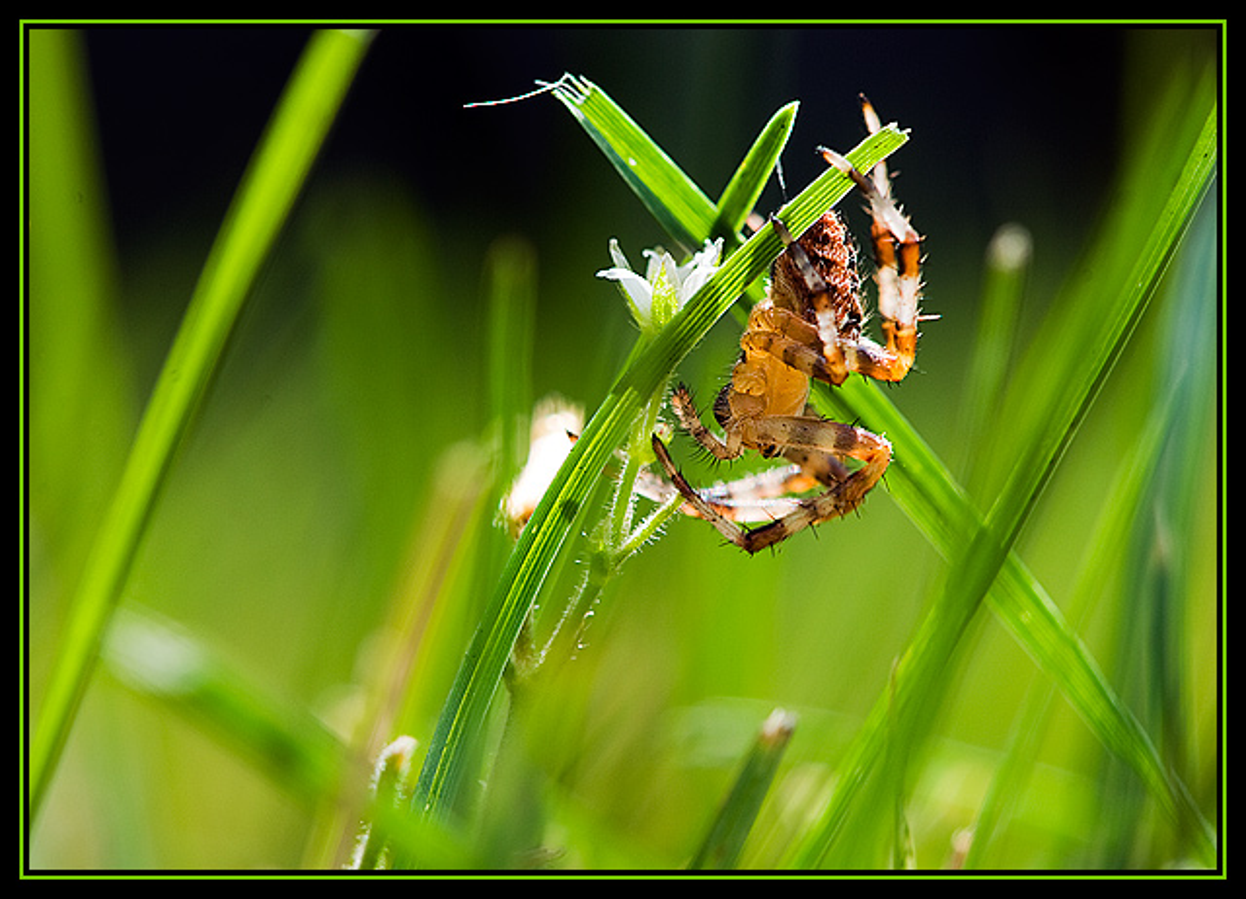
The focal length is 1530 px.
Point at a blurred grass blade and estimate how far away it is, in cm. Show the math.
Position in the image: (195, 370)
Endpoints: (32, 808), (335, 32)
Size in the image = sqrt((335 - 32)**2 + (808 - 32)**2) = 833 px
Actual size ~ 4.9 cm
Distance = focal length * actual size / size in the image = 1530 * 4.9 / 833 = 9.0 cm
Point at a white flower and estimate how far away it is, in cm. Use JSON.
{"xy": [660, 281], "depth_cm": 8.0}
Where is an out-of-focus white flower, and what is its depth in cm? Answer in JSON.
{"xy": [542, 458], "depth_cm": 8.7}
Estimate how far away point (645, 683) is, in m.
0.119
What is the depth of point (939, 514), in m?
0.087
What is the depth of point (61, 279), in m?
0.120
